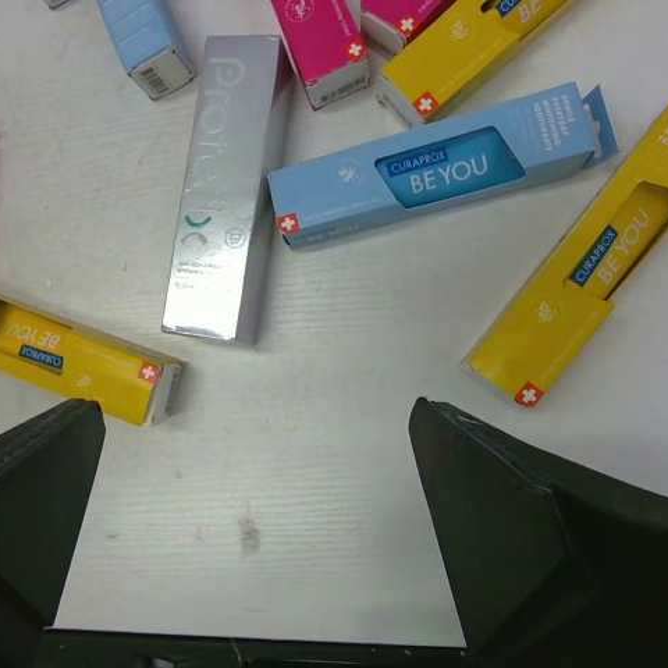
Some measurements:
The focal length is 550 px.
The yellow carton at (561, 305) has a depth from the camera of 25.2 cm.
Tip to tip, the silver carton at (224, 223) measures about 16.5 cm.
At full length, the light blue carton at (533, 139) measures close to 17.0 cm.
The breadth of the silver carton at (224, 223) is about 4.5 cm.
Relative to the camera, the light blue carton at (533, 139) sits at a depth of 26.3 cm.
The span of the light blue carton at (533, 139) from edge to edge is 4.3 cm.
